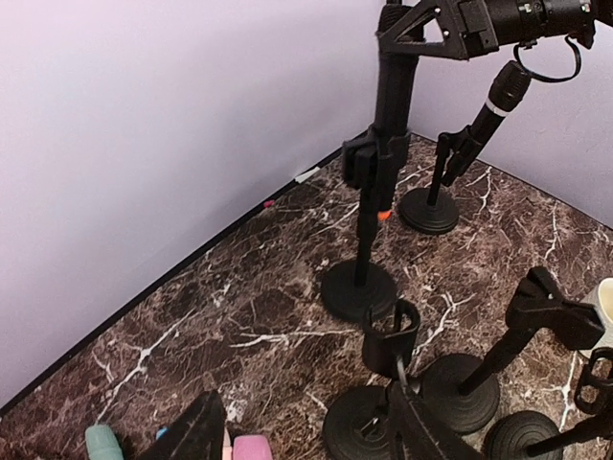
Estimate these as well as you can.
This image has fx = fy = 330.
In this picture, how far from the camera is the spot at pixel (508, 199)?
57.7 cm
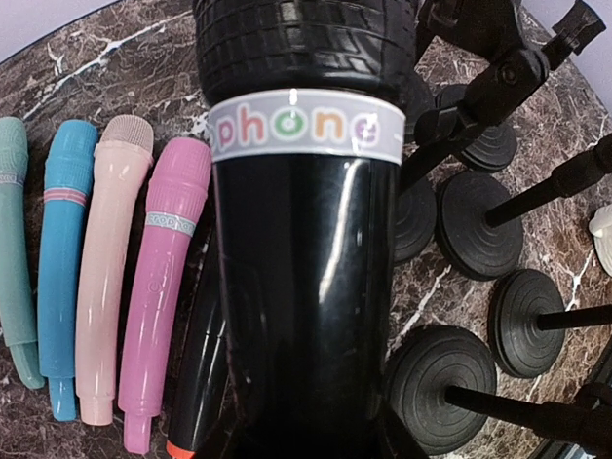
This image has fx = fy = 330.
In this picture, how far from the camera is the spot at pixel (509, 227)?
28.8 cm
